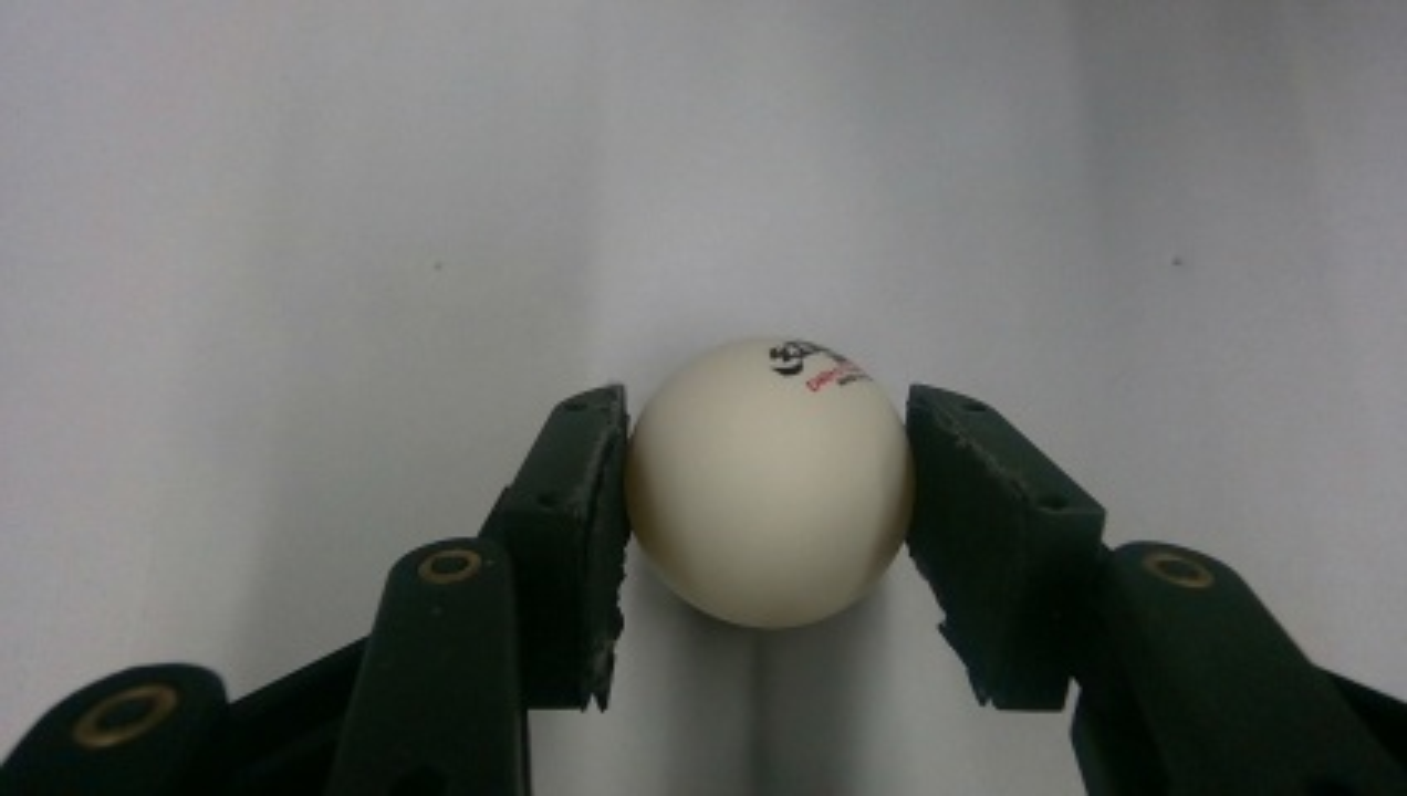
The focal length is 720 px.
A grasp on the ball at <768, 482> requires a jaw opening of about 1.3 inches.
